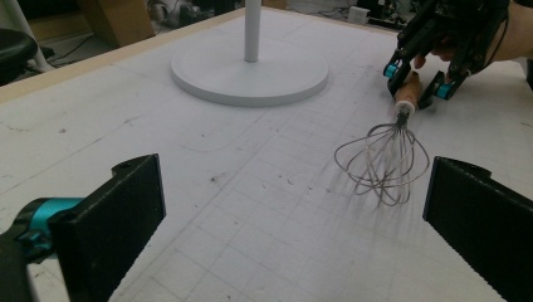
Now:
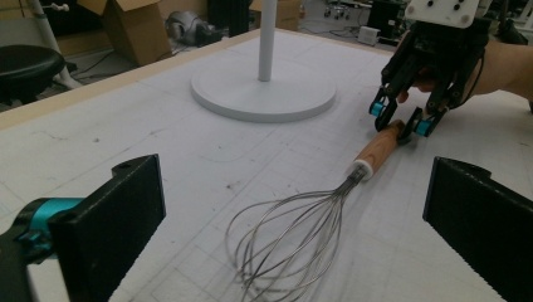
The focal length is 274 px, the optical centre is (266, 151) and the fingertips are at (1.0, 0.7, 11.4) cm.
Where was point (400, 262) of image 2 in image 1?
[405, 259]
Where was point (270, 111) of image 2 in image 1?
[258, 94]
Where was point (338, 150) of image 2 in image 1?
[333, 135]
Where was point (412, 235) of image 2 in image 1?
[418, 228]
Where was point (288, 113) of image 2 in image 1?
[278, 96]
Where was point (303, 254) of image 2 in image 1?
[298, 255]
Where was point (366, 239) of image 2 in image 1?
[367, 235]
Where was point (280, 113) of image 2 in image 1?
[269, 97]
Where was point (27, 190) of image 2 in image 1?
out of view
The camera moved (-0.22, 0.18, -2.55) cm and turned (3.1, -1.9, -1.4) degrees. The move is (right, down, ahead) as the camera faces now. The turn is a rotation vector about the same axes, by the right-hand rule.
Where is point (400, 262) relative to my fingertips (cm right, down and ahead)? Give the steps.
In image 1: (405, 259)
Lens distortion: small
Corrected for the turn = (405, 259) rotated by (-3.1, 1.9, 1.4) degrees = (417, 282)
Disparity in y = 282 - 262 = 20 px
Pixels from centre = 282 - 151 = 131 px
Depth = (focal length · move down - pixels from centre · move ahead) / disparity = (274 · 0.18 - 131 · (-2.55)) / 20 = (49.32 - (-334.05)) / 20 = 383.37 / 20 = 19.2 cm
Right of the camera = (x - centre x) · depth / focal length = (400 - 266) · 19.2 / 274 = 9.4 cm
Down from the camera = (y - centre y) · depth / focal length = (262 - 151) · 19.2 / 274 = 7.8 cm
Offset = (right, down, depth) - fingertips = (9.4, 7.8, 19.2) - (1.0, 0.7, 11.4) = (8.4, 7.1, 7.8) cm
Would closing now pinch that exact spot? no
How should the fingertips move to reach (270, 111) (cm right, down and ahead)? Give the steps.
In image 1: (258, 94)
Lens distortion: small
Corrected for the turn = (258, 94) rotated by (-3.1, 1.9, 1.4) degrees = (268, 109)
Disparity in x = 268 - 270 = -2 px, too small to triangulate
Estimated depth ≈ 32.6 cm
Right of the camera = (x - centre x) · depth / focal length = (270 - 266) · 32.6 / 274 = 0.5 cm
Down from the camera = (y - centre y) · depth / focal length = (111 - 151) · 32.6 / 274 = -4.8 cm
Offset = (right, down, depth) - fingertips = (0.5, -4.8, 32.6) - (1.0, 0.7, 11.4) = (-0.5, -5.5, 21.2) cm
Would closing now pinch that exact spot? no
